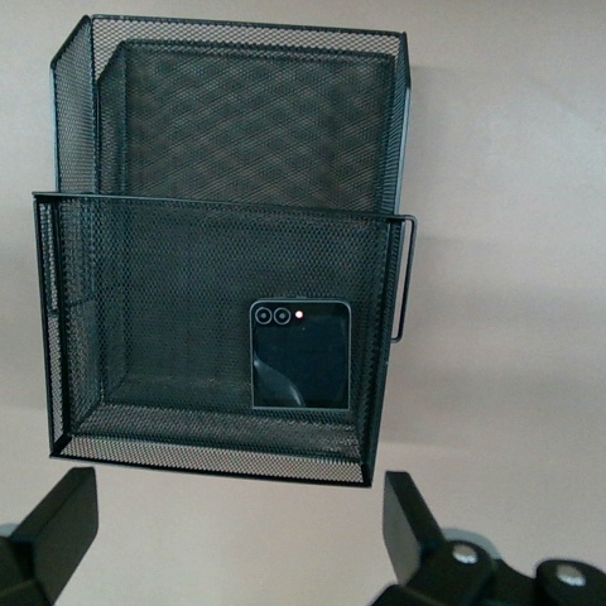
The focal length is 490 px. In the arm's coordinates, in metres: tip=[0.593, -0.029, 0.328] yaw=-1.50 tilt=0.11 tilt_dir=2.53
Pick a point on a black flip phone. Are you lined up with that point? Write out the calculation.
Black flip phone: pixel (301, 335)
Going straight down, the gripper lands at: (277, 335)
Gap right in the image ≈ 0.016 m
Gap up in the image ≈ 0.001 m
Image right, in the arm's axes = (cos(yaw), sin(yaw)) = (cos(-1.50), sin(-1.50)) = (0.071, -0.997)
Image up, in the arm's axes = (-sin(yaw), cos(yaw)) = (0.997, 0.071)
Move = gap right * image right + gap up * image up = 0.016 * (0.071, -0.997) + 0.001 * (0.997, 0.071) = (0.002, -0.016) m
New position = tip + move = (0.593, -0.029) + (0.002, -0.016) = (0.595, -0.045) m
Distance to move = sqrt(0.002^2 + (-0.016)^2) = 0.016 m
Lined up (within 0.02 m)? 0.016 < 0.02, so yes
